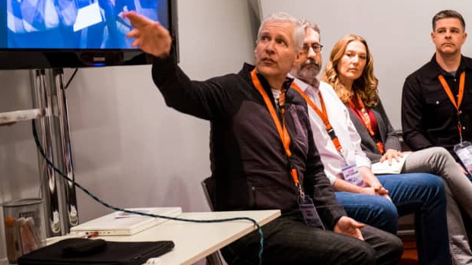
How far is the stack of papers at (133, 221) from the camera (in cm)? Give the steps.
Edge pixels: (71, 231), (182, 213)
Actual span ≈ 37.9 cm
Apparent span = √((182 - 71)² + (231 - 213)²) = 112 px
Focal length ≈ 720 px
Depth = focal length · actual span / apparent span = 720 · 37.9 / 112 = 243.6 cm
